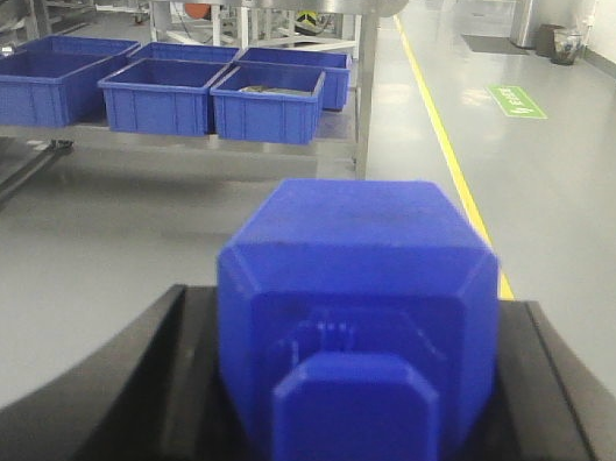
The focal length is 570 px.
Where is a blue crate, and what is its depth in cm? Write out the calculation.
Pixel: (155, 96)
Edge pixels: (105, 93), (210, 100)
Size in the image = √((210 − 105)² + (100 − 93)²) = 105 px
True size ≈ 34.2 cm
Depth = focal length × true size ÷ size in the image = 570 × 34.2 ÷ 105 = 185.7 cm
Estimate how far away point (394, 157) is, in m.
2.986
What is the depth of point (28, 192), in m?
2.426
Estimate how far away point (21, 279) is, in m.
1.868
